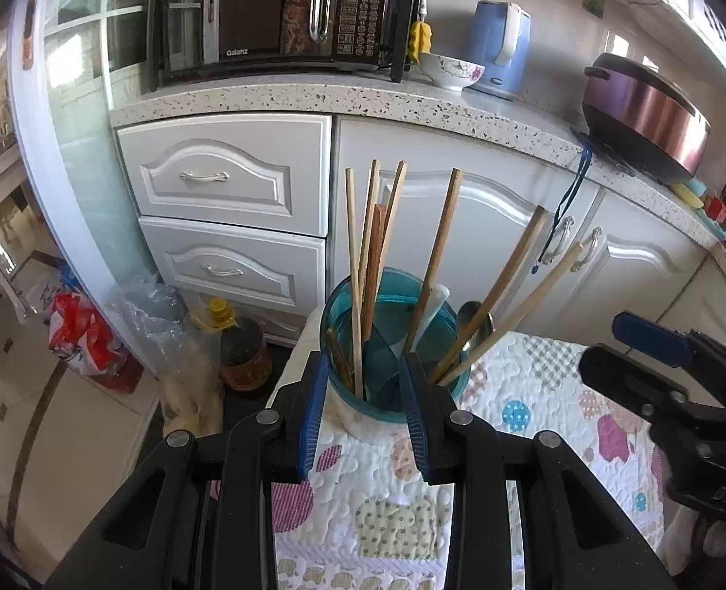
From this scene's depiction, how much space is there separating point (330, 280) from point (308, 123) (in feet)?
1.11

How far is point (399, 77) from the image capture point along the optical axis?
0.39 meters

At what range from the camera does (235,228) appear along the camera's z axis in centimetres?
52.9

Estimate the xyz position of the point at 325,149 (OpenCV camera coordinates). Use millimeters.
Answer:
(-56, -213, 402)

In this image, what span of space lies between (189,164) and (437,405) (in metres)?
0.55

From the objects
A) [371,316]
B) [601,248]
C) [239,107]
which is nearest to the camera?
[371,316]

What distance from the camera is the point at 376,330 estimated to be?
0.889 feet

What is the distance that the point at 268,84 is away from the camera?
1.089 feet

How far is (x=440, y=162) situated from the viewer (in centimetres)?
40.4

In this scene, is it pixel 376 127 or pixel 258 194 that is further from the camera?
pixel 258 194

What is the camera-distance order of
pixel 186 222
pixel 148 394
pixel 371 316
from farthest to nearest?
pixel 148 394, pixel 186 222, pixel 371 316

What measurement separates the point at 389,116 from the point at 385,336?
0.29 meters

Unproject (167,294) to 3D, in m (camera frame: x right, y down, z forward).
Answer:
(-0.376, 0.000, 0.488)

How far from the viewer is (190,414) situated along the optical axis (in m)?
0.66

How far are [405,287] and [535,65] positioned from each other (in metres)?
0.82

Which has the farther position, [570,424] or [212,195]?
[212,195]

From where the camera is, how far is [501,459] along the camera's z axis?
60mm

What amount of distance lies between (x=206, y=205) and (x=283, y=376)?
37.6 centimetres

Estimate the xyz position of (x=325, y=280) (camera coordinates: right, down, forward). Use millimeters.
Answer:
(-77, -29, 610)

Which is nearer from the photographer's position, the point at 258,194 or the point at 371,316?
the point at 371,316

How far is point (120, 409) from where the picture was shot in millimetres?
688

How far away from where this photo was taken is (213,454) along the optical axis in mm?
67

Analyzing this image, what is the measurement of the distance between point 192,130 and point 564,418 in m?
0.71
